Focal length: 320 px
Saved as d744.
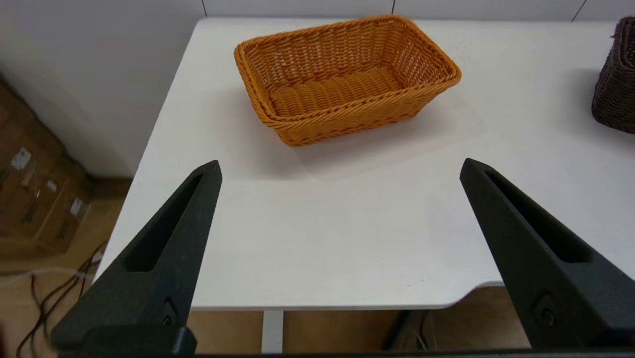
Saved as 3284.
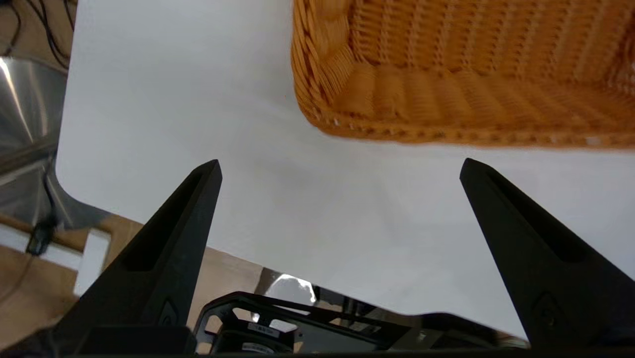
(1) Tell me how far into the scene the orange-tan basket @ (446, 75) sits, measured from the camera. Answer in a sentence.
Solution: The distance between the lens and the orange-tan basket @ (446, 75) is 27.2 centimetres.
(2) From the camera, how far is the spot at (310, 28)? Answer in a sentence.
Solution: In this image, the depth of the spot at (310, 28) is roughly 17.9 centimetres.
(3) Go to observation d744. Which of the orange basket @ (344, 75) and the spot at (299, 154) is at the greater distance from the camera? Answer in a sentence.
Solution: Comparing the orange basket @ (344, 75) with the spot at (299, 154), the object at greater depth is the orange basket @ (344, 75).
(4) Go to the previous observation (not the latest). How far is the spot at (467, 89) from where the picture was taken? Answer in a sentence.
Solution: The spot at (467, 89) appears at a camera distance of 56.7 centimetres.
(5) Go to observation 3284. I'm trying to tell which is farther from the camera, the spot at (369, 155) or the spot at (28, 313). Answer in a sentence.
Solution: Of the spot at (369, 155) and the spot at (28, 313), the one farther from the camera is the spot at (28, 313).
